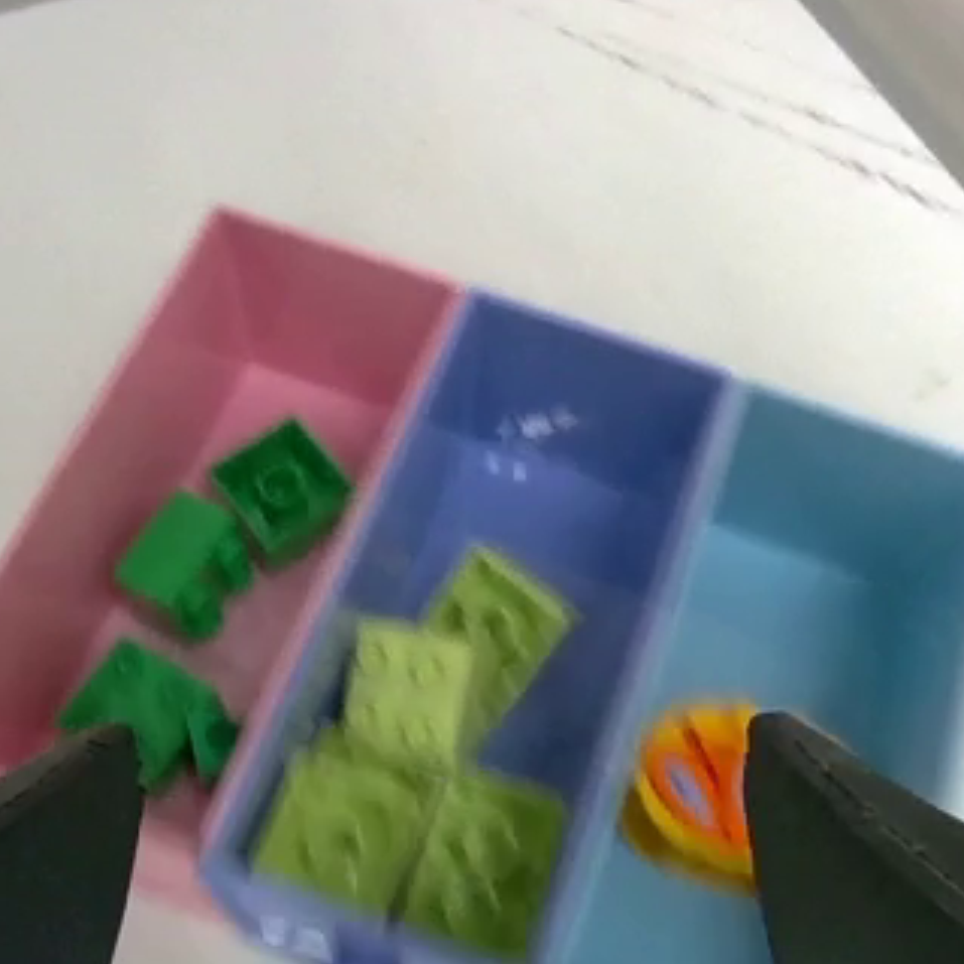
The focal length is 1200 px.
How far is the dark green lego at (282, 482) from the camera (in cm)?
36.5
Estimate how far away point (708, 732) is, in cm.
30.4
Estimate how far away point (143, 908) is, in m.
0.312
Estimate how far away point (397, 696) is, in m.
0.308
